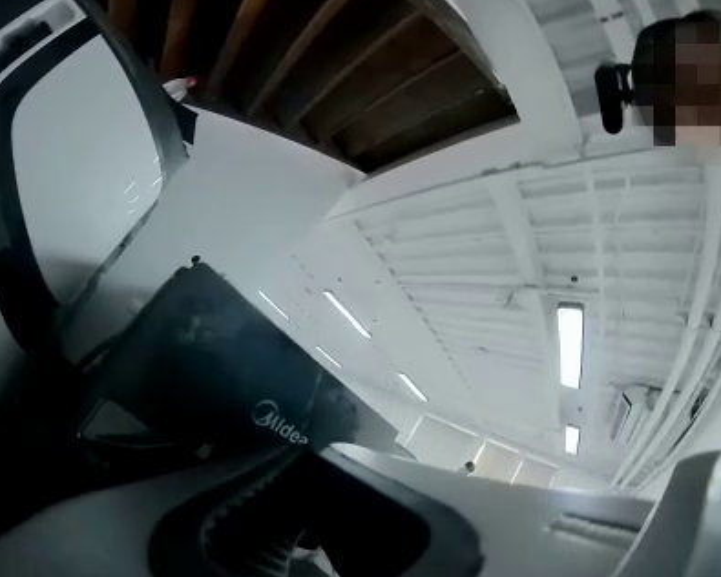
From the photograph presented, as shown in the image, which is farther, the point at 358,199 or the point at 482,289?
the point at 482,289

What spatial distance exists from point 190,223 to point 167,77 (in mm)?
882

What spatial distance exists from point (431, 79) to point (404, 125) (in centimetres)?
36.0

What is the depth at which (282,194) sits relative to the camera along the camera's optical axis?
6.150 ft

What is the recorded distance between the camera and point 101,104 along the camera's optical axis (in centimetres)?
25.1

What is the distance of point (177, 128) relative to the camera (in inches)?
16.46

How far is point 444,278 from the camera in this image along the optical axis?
123.91 inches

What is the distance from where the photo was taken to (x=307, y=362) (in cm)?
30.6

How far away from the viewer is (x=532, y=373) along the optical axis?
3.420 metres

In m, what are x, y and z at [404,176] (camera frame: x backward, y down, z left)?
(-1.976, -0.812, -0.331)

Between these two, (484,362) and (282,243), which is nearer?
(282,243)

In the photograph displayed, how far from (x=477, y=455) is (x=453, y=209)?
239.59 inches

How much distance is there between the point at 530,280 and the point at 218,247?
246.6 cm

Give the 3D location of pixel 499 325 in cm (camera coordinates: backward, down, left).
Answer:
(-319.4, 41.9, -165.6)

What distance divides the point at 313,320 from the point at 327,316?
0.468 m

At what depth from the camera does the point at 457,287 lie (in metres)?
3.129

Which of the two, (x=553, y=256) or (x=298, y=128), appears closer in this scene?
(x=298, y=128)

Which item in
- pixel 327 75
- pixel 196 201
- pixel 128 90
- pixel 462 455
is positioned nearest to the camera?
pixel 128 90

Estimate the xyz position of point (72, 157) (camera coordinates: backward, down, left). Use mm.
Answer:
(-239, -197, 385)

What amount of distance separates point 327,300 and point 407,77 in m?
3.996

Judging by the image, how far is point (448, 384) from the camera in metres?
5.350

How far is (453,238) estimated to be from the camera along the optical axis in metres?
2.594

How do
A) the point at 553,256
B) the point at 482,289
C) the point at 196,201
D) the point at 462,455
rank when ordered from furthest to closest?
the point at 462,455 > the point at 482,289 > the point at 553,256 > the point at 196,201
